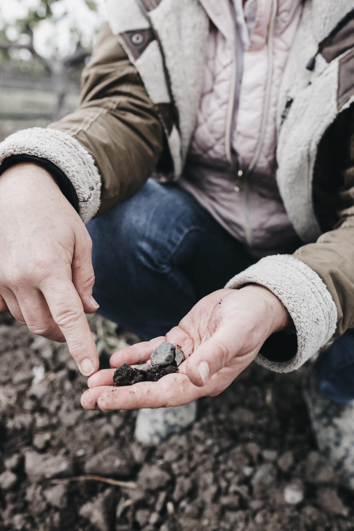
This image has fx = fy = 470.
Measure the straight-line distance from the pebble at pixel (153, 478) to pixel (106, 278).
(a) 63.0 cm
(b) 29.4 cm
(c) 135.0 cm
(b) 29.4 cm
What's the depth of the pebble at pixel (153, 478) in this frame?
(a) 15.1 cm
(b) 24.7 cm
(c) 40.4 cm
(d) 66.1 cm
(d) 66.1 cm
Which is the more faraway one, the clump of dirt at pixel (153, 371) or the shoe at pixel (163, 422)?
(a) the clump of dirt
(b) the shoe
(b) the shoe
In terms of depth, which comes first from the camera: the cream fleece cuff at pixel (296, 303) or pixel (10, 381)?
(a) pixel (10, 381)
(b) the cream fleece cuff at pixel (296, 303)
(b) the cream fleece cuff at pixel (296, 303)
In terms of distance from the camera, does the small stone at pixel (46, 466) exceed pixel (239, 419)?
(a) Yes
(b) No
(b) No
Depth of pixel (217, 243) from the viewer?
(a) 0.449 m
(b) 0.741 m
(b) 0.741 m
